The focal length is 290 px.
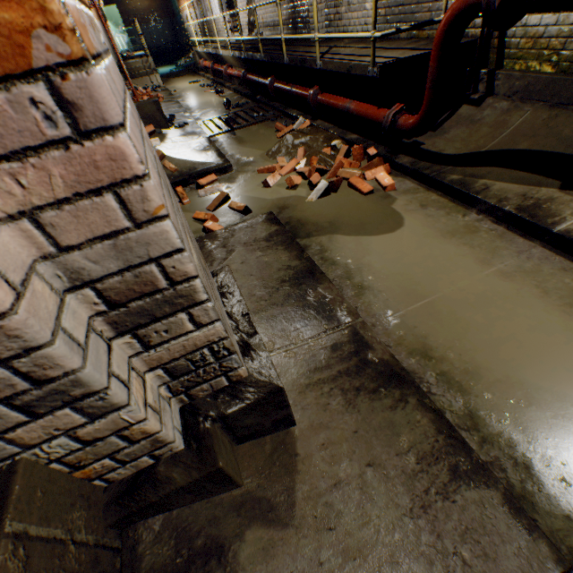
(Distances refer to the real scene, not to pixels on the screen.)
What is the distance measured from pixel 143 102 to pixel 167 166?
2441 millimetres

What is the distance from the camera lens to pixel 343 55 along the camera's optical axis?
414 cm

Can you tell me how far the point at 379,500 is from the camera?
1.14m

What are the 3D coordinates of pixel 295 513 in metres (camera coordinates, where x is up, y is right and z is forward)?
(-0.87, 0.04, 1.09)

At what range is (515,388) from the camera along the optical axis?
152 cm

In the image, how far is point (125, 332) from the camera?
80 centimetres

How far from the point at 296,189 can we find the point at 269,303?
6.67ft

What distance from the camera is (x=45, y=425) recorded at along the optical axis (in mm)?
676

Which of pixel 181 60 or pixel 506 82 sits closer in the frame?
pixel 506 82

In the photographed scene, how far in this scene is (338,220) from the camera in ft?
9.50

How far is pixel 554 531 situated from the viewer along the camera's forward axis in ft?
3.68

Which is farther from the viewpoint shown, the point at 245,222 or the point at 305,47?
the point at 305,47

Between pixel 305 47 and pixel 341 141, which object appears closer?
pixel 341 141

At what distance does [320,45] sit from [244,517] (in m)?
7.06

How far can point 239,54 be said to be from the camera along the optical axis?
23.6 ft

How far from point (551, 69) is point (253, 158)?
11.8 ft

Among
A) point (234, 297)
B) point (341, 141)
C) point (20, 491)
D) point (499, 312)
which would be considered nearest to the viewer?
point (20, 491)

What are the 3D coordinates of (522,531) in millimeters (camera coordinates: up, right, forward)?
(-892, 860, 1044)

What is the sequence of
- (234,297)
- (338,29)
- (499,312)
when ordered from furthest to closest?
(338,29), (499,312), (234,297)

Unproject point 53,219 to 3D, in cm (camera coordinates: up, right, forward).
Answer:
(13, -46, 57)

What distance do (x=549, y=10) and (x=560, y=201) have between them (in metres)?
1.31

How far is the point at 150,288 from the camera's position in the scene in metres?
0.75

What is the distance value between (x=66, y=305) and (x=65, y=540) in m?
0.61
